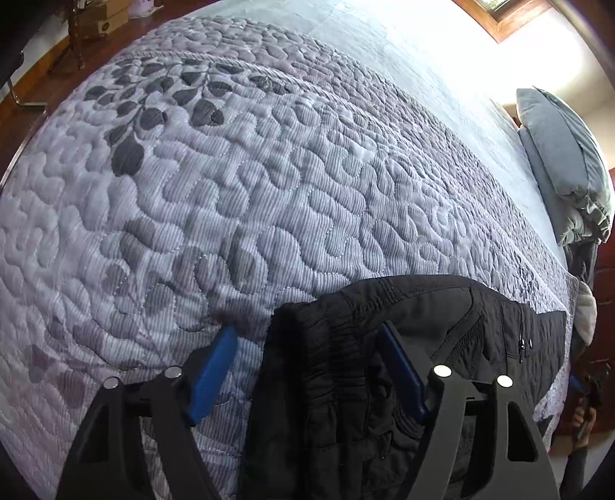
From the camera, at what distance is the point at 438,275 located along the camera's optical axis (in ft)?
0.523

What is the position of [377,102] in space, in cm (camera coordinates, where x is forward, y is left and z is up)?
(20.6, -7.7, 17.2)

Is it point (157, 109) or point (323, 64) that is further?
point (323, 64)

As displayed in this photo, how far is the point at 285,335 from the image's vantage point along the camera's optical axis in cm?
11.0

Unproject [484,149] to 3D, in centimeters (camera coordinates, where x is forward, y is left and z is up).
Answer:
(35.4, -37.9, 23.7)

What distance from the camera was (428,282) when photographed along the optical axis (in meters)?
0.151

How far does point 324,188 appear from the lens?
0.143m

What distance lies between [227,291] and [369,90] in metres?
0.252

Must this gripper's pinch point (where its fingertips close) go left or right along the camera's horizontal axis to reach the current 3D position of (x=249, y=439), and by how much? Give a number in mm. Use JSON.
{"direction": "left", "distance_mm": 27}

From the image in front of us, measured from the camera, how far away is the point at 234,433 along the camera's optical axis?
0.286 feet

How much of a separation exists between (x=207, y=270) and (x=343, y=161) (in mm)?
117

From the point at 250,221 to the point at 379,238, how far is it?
0.276ft

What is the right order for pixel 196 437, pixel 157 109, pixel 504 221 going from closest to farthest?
pixel 196 437 → pixel 157 109 → pixel 504 221

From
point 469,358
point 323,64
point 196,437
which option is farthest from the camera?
point 323,64

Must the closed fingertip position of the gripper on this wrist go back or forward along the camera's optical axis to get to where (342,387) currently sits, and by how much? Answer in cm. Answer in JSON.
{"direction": "back", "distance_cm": 2.3}

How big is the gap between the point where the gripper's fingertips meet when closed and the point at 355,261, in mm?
46

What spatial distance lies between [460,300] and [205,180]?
196 millimetres

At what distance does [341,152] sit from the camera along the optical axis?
0.519 feet

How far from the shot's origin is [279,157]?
13.6cm

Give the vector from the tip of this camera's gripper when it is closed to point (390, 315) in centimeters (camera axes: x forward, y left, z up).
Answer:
(0.2, -5.1, 0.2)

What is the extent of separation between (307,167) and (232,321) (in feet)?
0.332

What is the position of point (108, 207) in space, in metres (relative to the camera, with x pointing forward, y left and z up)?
(0.089, 0.104, 0.028)

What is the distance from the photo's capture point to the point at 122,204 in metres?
0.093

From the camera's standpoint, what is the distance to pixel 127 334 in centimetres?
8.1

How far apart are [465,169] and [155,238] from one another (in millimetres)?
360

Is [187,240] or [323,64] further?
[323,64]
